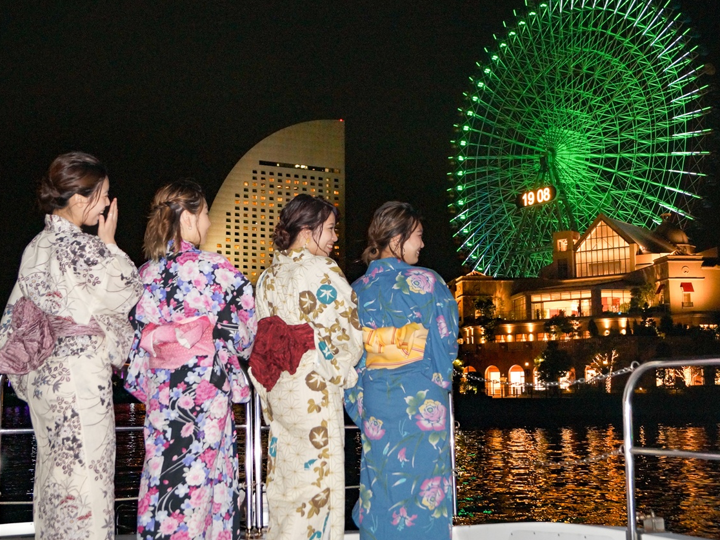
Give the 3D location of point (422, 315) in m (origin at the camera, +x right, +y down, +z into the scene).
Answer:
(0.27, 0.20, 3.11)

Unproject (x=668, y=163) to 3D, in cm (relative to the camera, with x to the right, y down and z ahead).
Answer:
(1618, -559, 3746)

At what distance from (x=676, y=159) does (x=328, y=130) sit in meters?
28.4

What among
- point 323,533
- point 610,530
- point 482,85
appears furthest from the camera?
point 482,85

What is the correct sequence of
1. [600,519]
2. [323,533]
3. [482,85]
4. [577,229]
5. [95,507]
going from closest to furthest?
[95,507] < [323,533] < [600,519] < [482,85] < [577,229]

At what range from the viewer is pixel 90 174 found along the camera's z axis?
8.47ft

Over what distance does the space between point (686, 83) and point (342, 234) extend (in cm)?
1972

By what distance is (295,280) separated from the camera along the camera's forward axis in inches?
115

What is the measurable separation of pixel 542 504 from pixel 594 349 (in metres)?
27.5

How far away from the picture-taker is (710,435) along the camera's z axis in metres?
25.0

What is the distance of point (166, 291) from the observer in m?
2.75

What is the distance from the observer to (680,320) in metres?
41.9

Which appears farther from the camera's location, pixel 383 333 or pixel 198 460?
pixel 383 333

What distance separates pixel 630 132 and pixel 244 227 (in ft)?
79.1

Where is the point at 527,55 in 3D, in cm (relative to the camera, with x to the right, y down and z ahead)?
(867, -1110, 3694)

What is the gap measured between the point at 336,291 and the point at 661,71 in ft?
123

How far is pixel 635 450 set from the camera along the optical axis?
10.4 feet

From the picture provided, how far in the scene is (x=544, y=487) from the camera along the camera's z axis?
16.0 meters

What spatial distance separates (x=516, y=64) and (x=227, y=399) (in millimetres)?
37258

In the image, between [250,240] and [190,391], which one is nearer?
[190,391]

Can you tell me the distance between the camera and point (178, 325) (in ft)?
8.81

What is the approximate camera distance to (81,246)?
2.49 metres

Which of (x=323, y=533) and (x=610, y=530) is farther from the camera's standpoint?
(x=610, y=530)
